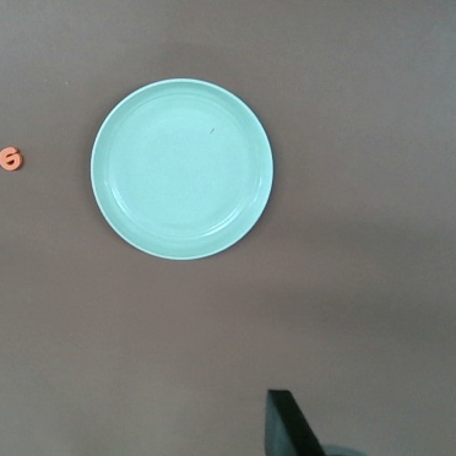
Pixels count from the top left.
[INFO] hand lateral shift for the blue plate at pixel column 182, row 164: right by 36 millimetres
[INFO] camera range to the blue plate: 536 millimetres
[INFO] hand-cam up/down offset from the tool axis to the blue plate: up by 86 millimetres
